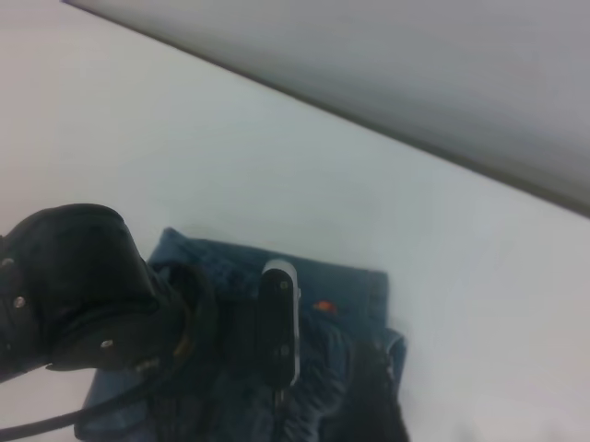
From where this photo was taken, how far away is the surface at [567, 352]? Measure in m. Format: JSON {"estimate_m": 0.447}
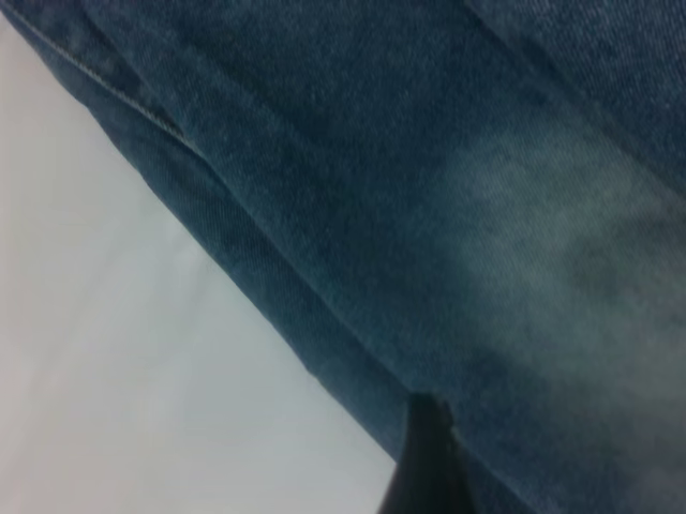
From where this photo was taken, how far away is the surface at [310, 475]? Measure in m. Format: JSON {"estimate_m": 0.209}
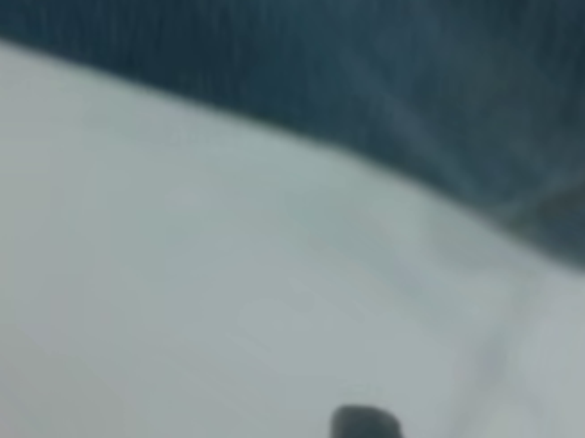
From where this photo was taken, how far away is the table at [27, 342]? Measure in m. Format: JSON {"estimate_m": 0.245}
